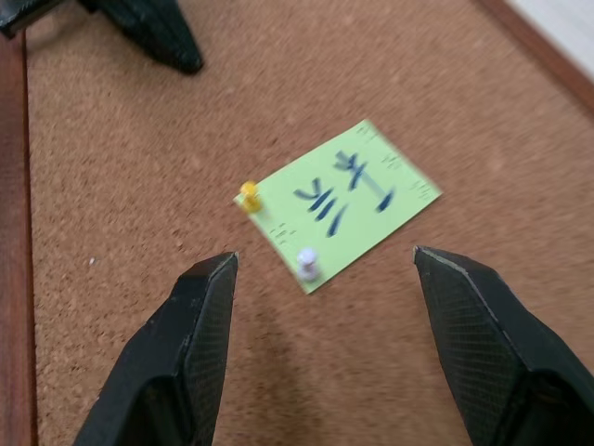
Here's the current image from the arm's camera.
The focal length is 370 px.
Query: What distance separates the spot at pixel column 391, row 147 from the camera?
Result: 17 centimeters
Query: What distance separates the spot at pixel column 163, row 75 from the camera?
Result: 19 centimeters
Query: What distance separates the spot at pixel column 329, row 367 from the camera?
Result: 12 centimeters
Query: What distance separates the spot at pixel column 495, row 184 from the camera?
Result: 16 centimeters
